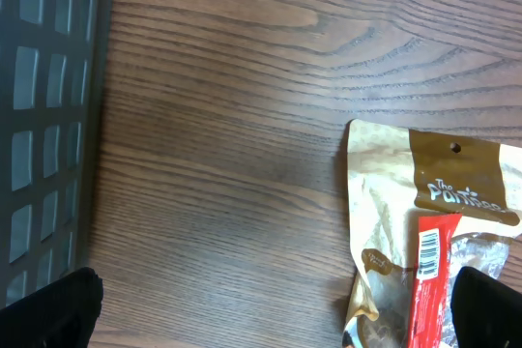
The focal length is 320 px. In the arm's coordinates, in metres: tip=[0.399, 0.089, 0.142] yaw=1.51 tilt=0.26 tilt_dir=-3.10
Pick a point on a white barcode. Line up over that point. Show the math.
White barcode: at (428, 237)
Going straight down, the gripper lands at: (273, 180)
Gap right in the image: about 0.102 m
Gap up in the image: about -0.027 m
Image right, in the arm's axes = (cos(yaw), sin(yaw)) = (cos(1.51), sin(1.51)) = (0.061, 0.998)
Image up, in the arm's axes = (-sin(yaw), cos(yaw)) = (-0.998, 0.061)
Move = gap right * image right + gap up * image up = 0.102 * (0.061, 0.998) + (-0.027) * (-0.998, 0.061) = (0.033, 0.100) m
Goal = tip + move = (0.399, 0.089) + (0.033, 0.100) = (0.432, 0.189) m
Length of the move = sqrt(0.033^2 + 0.100^2) = 0.105 m
Lined up before moving (within 0.02 m)? 0.105 >= 0.02, so no
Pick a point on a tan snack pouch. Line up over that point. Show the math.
Tan snack pouch: at (421, 173)
Going straight down, the gripper lands at: (273, 180)
Gap right in the image: about 0.102 m
Gap up in the image: about 0.011 m
Image right, in the arm's axes = (cos(yaw), sin(yaw)) = (cos(1.51), sin(1.51)) = (0.061, 0.998)
Image up, in the arm's axes = (-sin(yaw), cos(yaw)) = (-0.998, 0.061)
Move = gap right * image right + gap up * image up = 0.102 * (0.061, 0.998) + 0.011 * (-0.998, 0.061) = (-0.005, 0.102) m
Goal = tip + move = (0.399, 0.089) + (-0.005, 0.102) = (0.394, 0.191) m
Length of the move = sqrt((-0.005)^2 + 0.102^2) = 0.102 m
Lined up before moving (within 0.02 m)? 0.102 >= 0.02, so no
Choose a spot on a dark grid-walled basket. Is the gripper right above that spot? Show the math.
Dark grid-walled basket: at (33, 42)
Going straight down, the gripper lands at: (273, 180)
Gap right in the image: about -0.105 m
Gap up in the image: about 0.082 m
Image right, in the arm's axes = (cos(yaw), sin(yaw)) = (cos(1.51), sin(1.51)) = (0.061, 0.998)
Image up, in the arm's axes = (-sin(yaw), cos(yaw)) = (-0.998, 0.061)
Move = gap right * image right + gap up * image up = -0.105 * (0.061, 0.998) + 0.082 * (-0.998, 0.061) = (-0.088, -0.100) m
Goal = tip + move = (0.399, 0.089) + (-0.088, -0.100) = (0.311, -0.011) m
Length of the move = sqrt((-0.088)^2 + (-0.100)^2) = 0.133 m
Lined up (within 0.02 m)? 0.133 >= 0.02, so no
